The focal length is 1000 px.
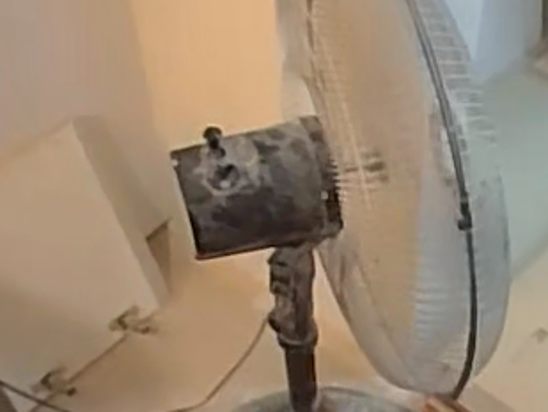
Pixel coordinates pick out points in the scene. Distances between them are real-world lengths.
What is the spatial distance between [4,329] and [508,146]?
0.947 m

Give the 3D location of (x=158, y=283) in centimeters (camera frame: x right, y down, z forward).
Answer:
(-19.6, 13.6, 178.8)

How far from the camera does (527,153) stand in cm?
186.9

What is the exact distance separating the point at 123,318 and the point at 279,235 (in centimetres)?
81.1

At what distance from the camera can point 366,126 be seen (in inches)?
39.46

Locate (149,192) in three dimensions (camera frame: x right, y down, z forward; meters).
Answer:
(-0.207, -0.021, 1.774)

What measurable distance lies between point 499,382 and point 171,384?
558 millimetres

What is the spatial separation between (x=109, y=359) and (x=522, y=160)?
0.829m

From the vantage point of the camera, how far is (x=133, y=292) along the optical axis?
5.679ft

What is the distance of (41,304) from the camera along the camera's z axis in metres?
1.611

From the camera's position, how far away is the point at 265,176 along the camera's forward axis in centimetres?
93.6

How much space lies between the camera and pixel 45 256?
5.257 ft

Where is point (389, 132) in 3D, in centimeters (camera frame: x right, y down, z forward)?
(11.7, -7.4, 100.6)

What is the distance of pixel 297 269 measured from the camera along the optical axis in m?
1.028

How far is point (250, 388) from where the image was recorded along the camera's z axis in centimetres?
163.5

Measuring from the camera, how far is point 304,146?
94.7cm

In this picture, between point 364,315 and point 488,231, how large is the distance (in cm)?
16.8

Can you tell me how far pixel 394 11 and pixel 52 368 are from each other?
92.8 centimetres
